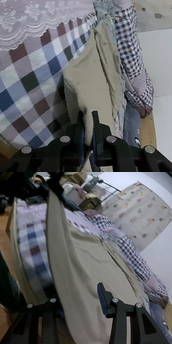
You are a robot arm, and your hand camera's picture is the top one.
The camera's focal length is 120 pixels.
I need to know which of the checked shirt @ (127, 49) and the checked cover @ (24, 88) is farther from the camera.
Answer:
The checked shirt
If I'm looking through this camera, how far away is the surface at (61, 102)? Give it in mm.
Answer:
Approx. 217 mm
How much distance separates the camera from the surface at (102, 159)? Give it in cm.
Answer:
Approx. 6 cm
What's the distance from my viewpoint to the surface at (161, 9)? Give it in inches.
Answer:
Approx. 41 in
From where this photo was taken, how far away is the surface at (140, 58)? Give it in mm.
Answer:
Approx. 1122 mm
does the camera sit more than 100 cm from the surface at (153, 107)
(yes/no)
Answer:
Yes
